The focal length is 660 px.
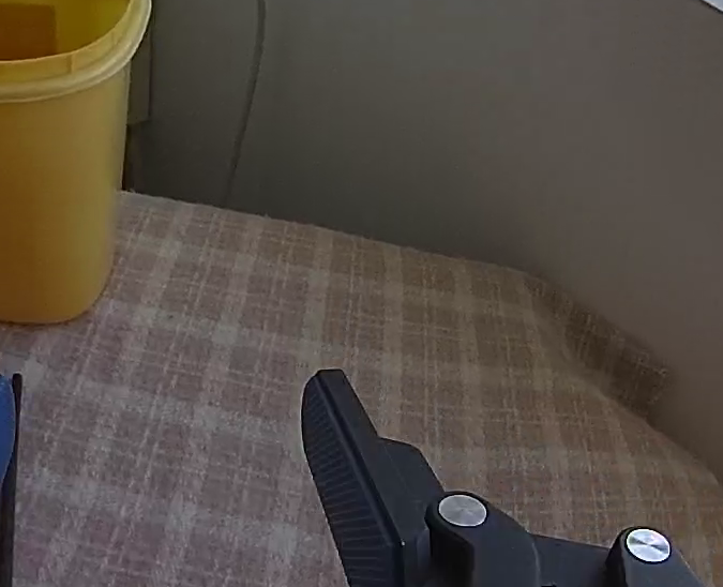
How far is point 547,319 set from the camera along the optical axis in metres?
0.38

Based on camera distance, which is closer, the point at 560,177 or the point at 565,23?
the point at 565,23

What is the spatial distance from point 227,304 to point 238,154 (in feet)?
0.87

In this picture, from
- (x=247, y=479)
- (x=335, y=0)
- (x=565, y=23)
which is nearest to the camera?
(x=247, y=479)

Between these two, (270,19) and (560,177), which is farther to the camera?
(270,19)

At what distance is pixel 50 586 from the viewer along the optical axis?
204mm

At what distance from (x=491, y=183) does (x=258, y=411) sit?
213mm

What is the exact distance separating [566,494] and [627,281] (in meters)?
0.14

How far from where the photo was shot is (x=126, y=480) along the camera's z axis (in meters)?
0.24

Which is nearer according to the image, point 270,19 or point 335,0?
point 335,0

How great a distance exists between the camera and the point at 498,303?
1.206 ft

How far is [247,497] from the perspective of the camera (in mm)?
253

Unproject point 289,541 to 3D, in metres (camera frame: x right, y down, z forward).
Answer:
(-0.023, 0.097, 0.245)

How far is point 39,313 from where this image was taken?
0.27 metres

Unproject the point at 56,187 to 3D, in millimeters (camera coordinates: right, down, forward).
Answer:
(-111, -38, 221)

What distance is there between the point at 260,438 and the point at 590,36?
0.26 m

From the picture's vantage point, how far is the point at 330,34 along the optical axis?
0.43 m

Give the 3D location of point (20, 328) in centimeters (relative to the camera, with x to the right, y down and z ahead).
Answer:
(-15.4, 1.9, 27.4)

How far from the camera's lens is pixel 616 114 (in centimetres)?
33.5

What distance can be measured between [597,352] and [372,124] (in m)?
0.21

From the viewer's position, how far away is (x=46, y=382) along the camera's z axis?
0.26 metres

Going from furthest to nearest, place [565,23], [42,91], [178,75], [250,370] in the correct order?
[178,75] → [565,23] → [250,370] → [42,91]

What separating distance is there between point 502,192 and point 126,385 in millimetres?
252
